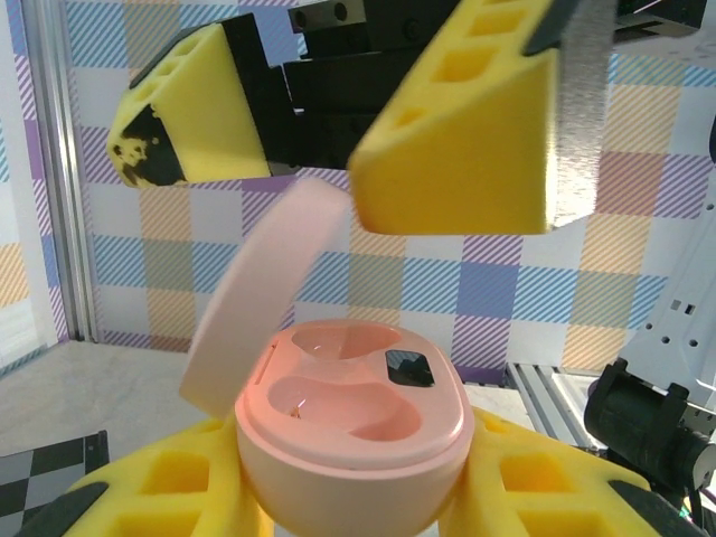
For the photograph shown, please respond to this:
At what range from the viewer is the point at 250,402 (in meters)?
0.069

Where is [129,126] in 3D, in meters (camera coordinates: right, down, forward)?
(-0.066, -0.042, 0.129)

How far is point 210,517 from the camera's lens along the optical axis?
0.054 m

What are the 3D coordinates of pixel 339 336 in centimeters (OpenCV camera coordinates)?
(-0.3, 1.5, 9.7)

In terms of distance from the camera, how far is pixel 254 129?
0.167 m

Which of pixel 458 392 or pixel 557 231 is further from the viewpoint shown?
pixel 557 231

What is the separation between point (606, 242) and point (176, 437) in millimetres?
714

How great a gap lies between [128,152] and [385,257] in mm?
577

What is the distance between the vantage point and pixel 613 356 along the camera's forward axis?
0.692 metres

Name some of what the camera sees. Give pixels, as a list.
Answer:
- pink charging case (349, 431)

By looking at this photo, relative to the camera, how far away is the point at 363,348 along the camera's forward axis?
96mm

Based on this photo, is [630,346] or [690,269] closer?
[690,269]

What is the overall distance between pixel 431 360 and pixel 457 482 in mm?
25

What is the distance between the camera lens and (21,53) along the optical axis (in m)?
0.633

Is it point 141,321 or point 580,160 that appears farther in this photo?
point 141,321

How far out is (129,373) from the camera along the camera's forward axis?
62.7 centimetres

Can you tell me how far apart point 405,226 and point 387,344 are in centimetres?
3.0

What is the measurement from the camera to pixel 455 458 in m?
0.062
